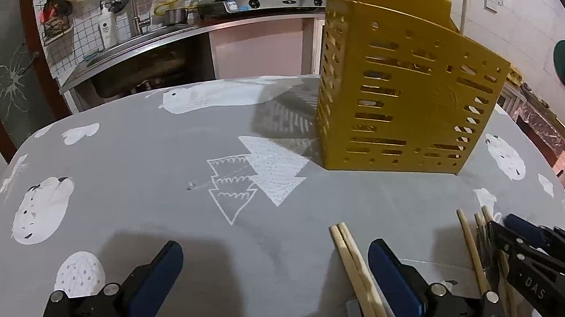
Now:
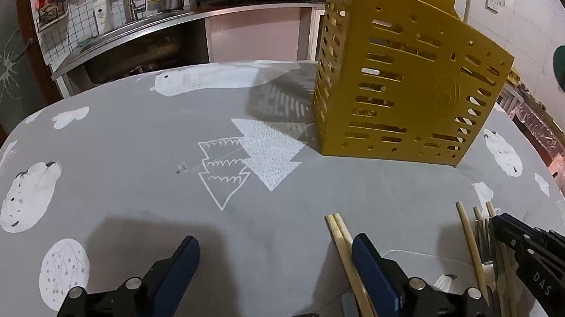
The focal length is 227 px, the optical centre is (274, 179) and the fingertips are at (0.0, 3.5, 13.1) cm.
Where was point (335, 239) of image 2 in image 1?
[339, 248]
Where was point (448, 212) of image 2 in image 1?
[449, 220]
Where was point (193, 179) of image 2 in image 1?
[203, 195]
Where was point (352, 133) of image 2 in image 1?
[353, 148]
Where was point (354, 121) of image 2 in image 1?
[355, 136]
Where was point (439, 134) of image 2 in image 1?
[439, 144]
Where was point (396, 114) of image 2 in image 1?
[395, 128]
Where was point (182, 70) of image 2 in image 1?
[189, 88]
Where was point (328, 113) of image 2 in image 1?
[330, 129]
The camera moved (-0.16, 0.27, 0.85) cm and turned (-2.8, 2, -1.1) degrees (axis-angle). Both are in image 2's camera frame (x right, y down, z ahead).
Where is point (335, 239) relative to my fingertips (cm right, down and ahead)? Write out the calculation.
In image 1: (339, 248)
Lens distortion: small
Corrected for the turn = (339, 248) rotated by (2.8, -2, 1.1) degrees = (328, 237)
Disparity in x = 328 - 335 = -7 px, too small to triangulate
Depth by eye ≈ 12.5 cm
Right of the camera ≈ 3.6 cm
Down from the camera ≈ 3.5 cm
From the fingertips = (right, down, depth) - fingertips = (3.6, 3.5, 12.5) - (0.0, 3.5, 13.1) = (3.6, 0.0, -0.6) cm
Is that point where the fingertips would close? maybe
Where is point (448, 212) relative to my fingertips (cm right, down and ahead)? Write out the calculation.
In image 1: (449, 220)
Lens distortion: significant, but it mostly cancels in the depth
Corrected for the turn = (449, 220) rotated by (2.8, -2, 1.1) degrees = (435, 211)
Disparity in x = 435 - 448 = -13 px
Pixels from centre = 435 - 274 = 161 px
Depth = (focal length * move right - pixels from centre * move ahead) / disparity = (227 * (-0.16) - 161 * 0.85) / (-13) = (-36.32 - 136.85) / (-13) = -173.17 / (-13) = 13.3 cm
Right of the camera ≈ 13.3 cm
Down from the camera ≈ 2.5 cm
From the fingertips = (right, down, depth) - fingertips = (13.3, 2.5, 13.3) - (0.0, 3.5, 13.1) = (13.3, -1.0, 0.2) cm
Is that point where the fingertips would close? no
